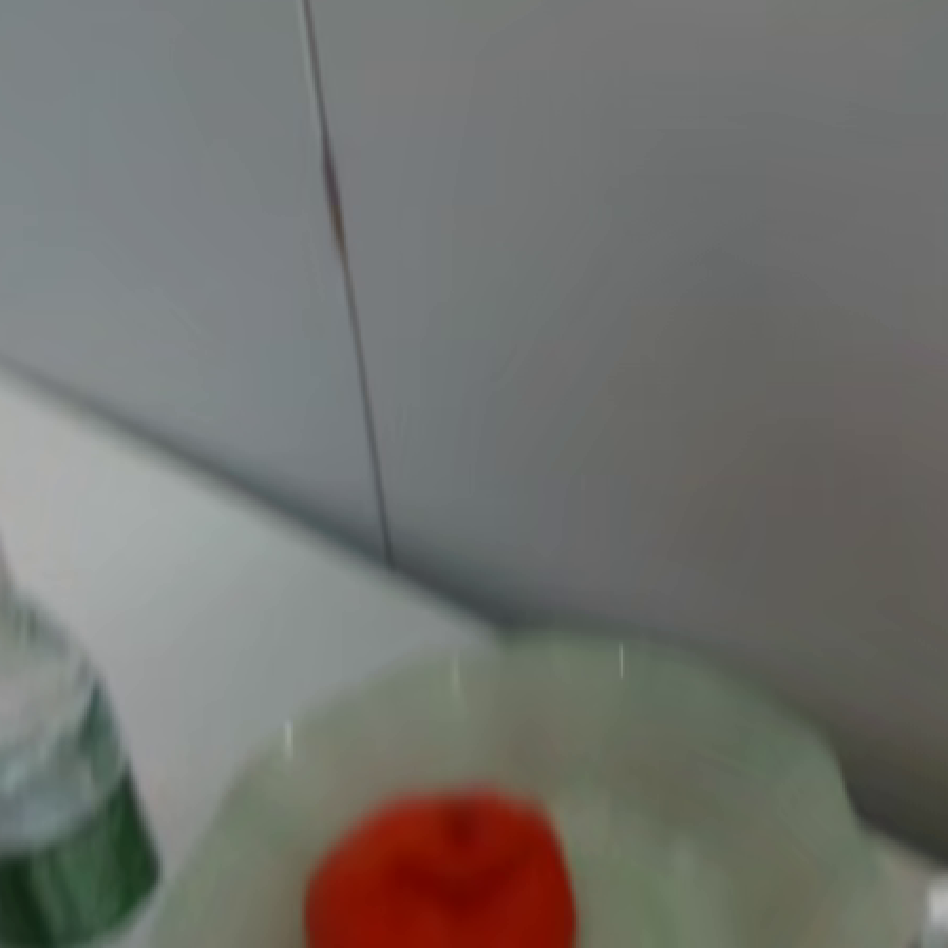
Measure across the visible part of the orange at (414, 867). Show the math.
True span ≈ 8.2 cm
Edges: (317, 867), (566, 867)
Span in the image = 566 - 317 = 249 px
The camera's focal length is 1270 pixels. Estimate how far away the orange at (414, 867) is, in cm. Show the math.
Depth = focal length × true span / span in the image = 1270 × 8.2 / 249 = 41.8 cm
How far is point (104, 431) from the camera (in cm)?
74.4
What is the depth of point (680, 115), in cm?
39.7
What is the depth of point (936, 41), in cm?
33.7
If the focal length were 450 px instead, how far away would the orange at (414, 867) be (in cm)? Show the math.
Depth = focal length × true span / span in the image = 450 × 8.2 / 249 = 14.8 cm
